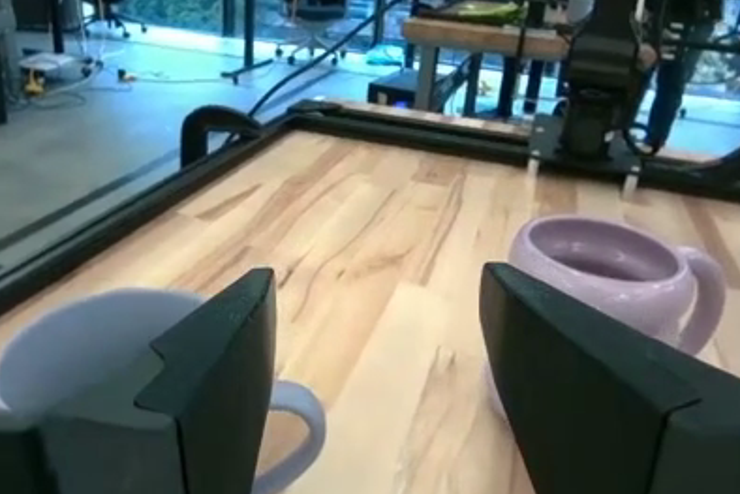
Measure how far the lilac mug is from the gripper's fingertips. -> 25.5 cm
